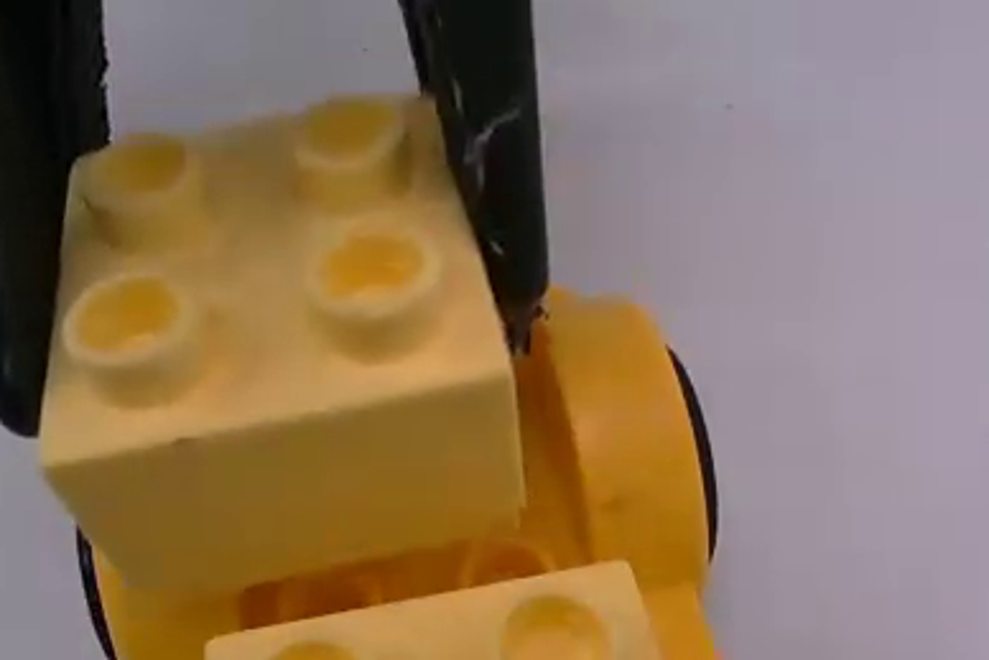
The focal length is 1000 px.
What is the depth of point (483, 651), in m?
0.07
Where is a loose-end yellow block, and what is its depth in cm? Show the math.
Pixel: (271, 363)
Opposite edges: (46, 394), (491, 297)
Span in the image = sqrt((491 - 46)^2 + (394 - 297)^2) = 455 px
Actual span ≈ 3.1 cm
Distance = focal length * actual span / span in the image = 1000 * 3.1 / 455 = 6.8 cm
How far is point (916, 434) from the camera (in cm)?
12.6
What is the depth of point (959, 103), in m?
0.17
